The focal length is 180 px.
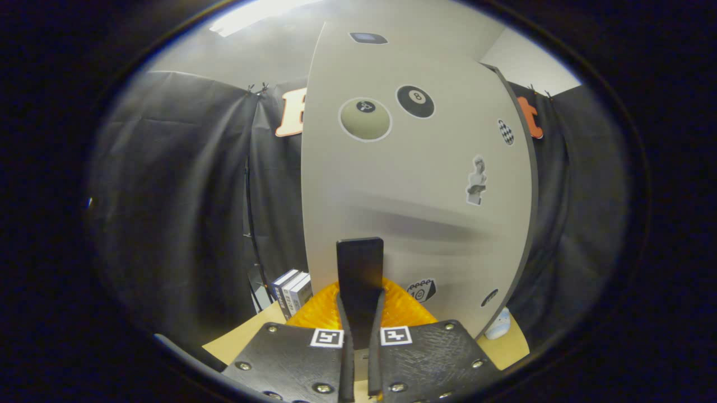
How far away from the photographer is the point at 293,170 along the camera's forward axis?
0.743m

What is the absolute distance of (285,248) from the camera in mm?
801

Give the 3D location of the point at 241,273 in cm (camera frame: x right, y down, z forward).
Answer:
(-62.9, 38.7, 74.1)

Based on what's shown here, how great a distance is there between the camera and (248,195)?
0.780m

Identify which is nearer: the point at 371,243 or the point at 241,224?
the point at 371,243

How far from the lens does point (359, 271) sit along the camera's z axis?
11.9cm

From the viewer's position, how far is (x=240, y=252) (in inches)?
29.40

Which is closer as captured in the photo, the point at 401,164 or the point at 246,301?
the point at 401,164

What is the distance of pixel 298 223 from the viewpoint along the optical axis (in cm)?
77.0

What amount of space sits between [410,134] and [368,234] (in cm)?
10.4

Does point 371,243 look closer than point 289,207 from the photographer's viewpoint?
Yes

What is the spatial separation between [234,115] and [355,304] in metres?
1.031

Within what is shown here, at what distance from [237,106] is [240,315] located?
130.7cm

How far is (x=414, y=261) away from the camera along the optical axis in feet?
0.524

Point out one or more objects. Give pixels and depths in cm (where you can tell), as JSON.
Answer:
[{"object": "beige cabinet door", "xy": [414, 184], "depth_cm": 15.0}, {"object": "tan table", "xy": [241, 338]}, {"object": "dark flat upright bar", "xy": [359, 263], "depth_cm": 11.9}]

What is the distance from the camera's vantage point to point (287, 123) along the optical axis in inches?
28.30

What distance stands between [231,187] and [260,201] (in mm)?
173

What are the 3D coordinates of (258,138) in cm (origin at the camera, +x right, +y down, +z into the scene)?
(-52.2, -40.4, 75.0)
